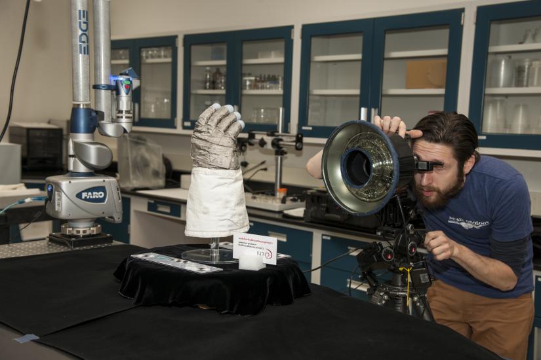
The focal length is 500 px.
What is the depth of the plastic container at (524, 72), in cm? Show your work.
Opposite edges: (525, 58), (520, 87)
True size: about 14.8 cm
Apparent size = sqrt((525 - 520)^2 + (87 - 58)^2) = 29 px
Depth = focal length * true size / apparent size = 500 * 14.8 / 29 = 255.2 cm
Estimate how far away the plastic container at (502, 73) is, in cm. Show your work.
Opposite edges: (500, 55), (500, 87)
True size: about 17.1 cm
Apparent size = 87 - 55 = 32 px
Depth = focal length * true size / apparent size = 500 * 17.1 / 32 = 267.2 cm
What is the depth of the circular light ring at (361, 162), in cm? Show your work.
Opposite edges: (361, 120), (361, 215)
True size: about 24.5 cm
Apparent size = 215 - 120 = 95 px
Depth = focal length * true size / apparent size = 500 * 24.5 / 95 = 128.9 cm
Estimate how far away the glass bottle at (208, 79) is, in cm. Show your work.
Opposite edges: (208, 67), (207, 89)
True size: about 17.2 cm
Apparent size = sqrt((208 - 207)^2 + (89 - 67)^2) = 22 px
Depth = focal length * true size / apparent size = 500 * 17.2 / 22 = 390.9 cm
